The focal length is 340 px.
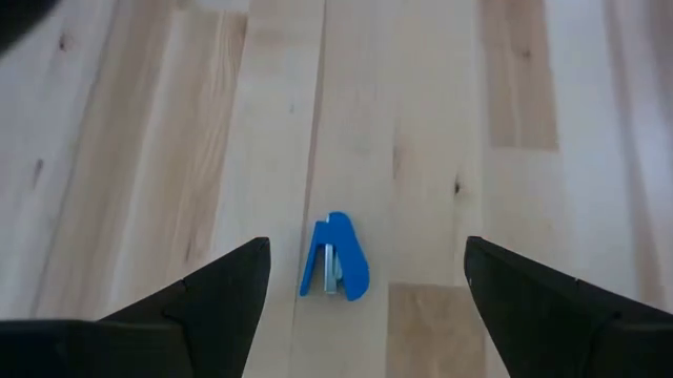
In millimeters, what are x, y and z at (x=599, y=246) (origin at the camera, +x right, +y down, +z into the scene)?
(131, 27, 169)

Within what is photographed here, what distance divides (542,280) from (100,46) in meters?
0.237

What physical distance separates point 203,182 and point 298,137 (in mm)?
53

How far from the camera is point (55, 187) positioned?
0.170m

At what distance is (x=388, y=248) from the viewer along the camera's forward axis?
0.545 feet

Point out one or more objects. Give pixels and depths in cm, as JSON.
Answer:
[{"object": "small blue stapler", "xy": [335, 260], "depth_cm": 15.1}]

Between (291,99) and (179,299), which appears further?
(291,99)

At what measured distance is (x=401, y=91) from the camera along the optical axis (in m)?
0.188

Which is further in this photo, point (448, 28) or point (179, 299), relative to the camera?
point (448, 28)

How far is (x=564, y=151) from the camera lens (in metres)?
0.181

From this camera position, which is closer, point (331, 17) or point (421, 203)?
point (421, 203)

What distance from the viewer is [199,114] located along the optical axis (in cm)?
18.1

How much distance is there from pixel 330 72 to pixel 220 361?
6.19 inches

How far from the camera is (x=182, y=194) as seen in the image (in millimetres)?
170

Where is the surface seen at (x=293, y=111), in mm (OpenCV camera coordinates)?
(-24, -43, 183)

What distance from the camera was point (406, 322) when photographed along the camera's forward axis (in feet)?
0.518

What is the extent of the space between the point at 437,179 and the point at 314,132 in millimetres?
68

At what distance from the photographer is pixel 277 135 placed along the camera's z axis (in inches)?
7.06
